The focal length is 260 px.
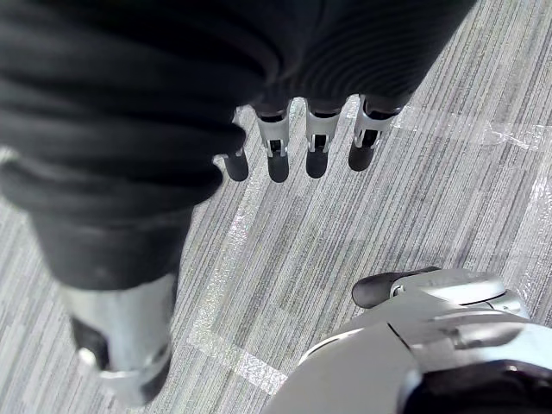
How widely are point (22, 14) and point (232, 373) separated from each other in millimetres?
693

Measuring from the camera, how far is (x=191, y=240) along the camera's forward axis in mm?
692

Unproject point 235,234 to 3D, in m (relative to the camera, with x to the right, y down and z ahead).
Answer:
(-0.083, 0.043, 0.654)

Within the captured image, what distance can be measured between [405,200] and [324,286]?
0.816ft

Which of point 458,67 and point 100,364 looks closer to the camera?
point 100,364

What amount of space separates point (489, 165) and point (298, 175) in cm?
37.9

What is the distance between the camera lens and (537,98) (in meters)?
0.502

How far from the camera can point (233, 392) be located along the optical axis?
60.0cm

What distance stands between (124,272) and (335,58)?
78 millimetres

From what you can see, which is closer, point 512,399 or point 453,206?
point 512,399

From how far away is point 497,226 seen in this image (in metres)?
0.490

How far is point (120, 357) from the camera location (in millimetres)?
71

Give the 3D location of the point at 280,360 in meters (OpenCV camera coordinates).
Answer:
(0.026, 0.318, 0.575)

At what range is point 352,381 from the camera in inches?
4.17

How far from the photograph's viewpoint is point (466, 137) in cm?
52.8

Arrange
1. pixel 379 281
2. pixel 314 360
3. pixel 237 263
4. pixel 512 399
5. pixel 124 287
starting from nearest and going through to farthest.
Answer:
pixel 124 287, pixel 512 399, pixel 314 360, pixel 379 281, pixel 237 263

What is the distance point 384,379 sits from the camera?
10.3 centimetres

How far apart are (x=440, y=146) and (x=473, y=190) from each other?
0.359 feet

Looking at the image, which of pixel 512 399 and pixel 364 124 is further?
pixel 364 124

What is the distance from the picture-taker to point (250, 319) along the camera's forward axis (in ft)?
1.995

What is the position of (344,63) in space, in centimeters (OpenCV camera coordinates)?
(2.1, -4.3, 7.3)

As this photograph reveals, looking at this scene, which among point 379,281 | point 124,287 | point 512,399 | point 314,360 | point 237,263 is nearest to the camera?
point 124,287
